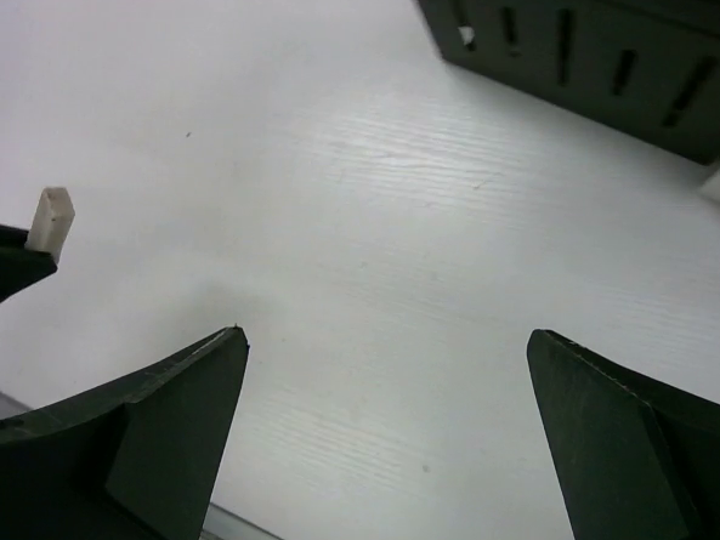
To be in line with the small eraser at (x=55, y=212), the fingertips should slide one hundred eighty-two millimetres to the left.
Depth-wise, along the approach, the small eraser at (x=55, y=212) lies in front of the fingers by one hundred twelve millimetres.
